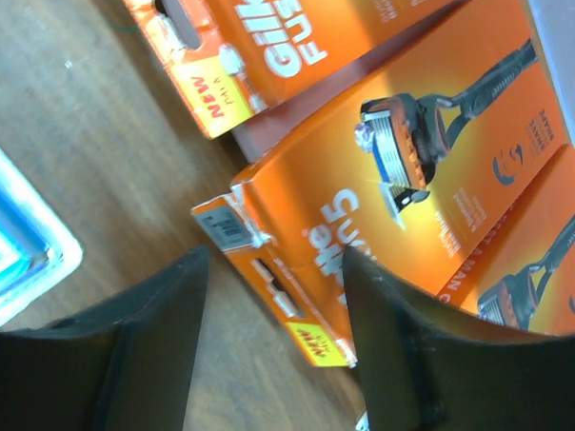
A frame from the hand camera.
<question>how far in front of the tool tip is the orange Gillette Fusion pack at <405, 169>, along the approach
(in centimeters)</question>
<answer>3 centimeters.</answer>
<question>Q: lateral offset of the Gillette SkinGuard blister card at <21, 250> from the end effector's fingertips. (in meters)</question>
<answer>Left: 0.09 meters.</answer>
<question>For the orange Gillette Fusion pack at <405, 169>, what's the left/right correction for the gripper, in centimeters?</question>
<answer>Right: 6 centimeters.</answer>
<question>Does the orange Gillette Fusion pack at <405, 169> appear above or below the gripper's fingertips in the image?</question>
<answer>Above.</answer>
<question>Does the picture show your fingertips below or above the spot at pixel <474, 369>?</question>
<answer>Above.</answer>
